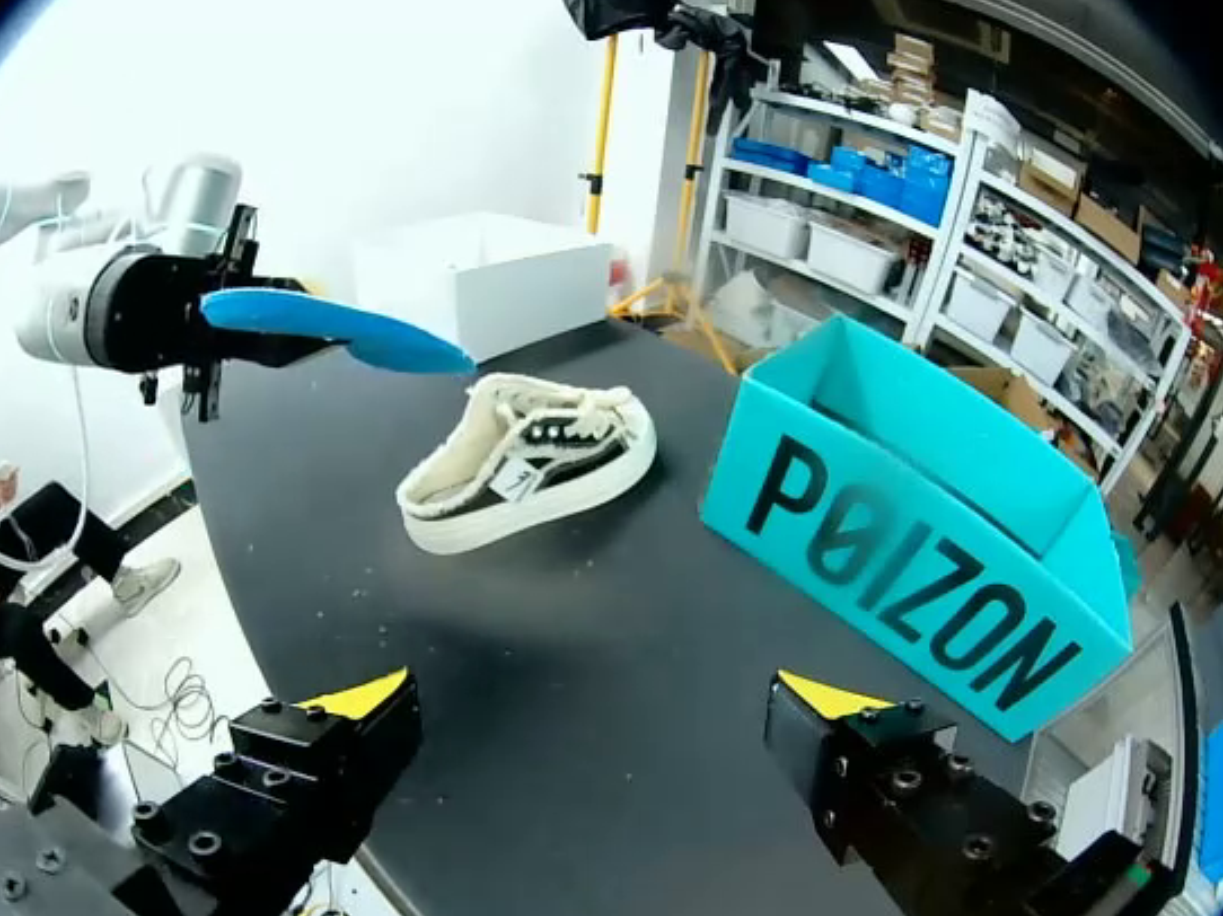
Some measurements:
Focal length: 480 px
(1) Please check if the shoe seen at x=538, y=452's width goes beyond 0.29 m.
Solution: no
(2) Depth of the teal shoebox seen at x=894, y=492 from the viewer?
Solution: about 0.287 m
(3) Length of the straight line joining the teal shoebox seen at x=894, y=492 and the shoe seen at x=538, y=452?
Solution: about 0.278 m
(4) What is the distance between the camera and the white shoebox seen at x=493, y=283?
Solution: about 0.561 m
